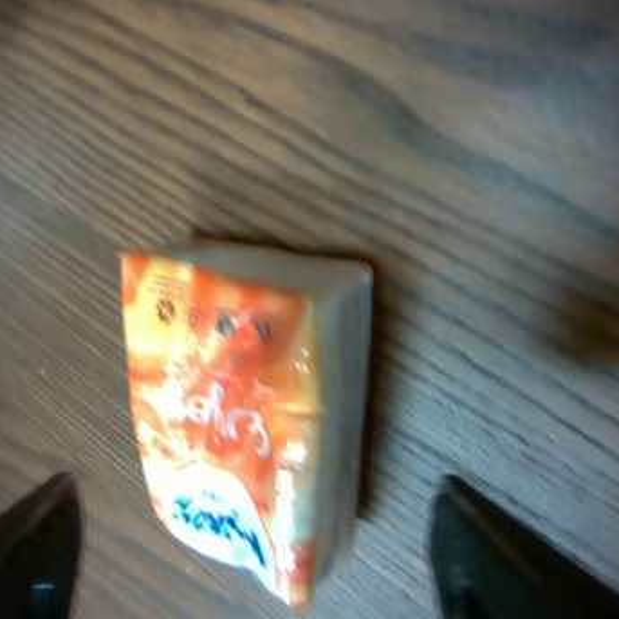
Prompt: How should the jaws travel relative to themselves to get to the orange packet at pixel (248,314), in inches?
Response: The move that takes the tool tip to the orange packet, in its own frame, is 0.0 inches to the left, 0.8 inches up and 1.2 inches forward.

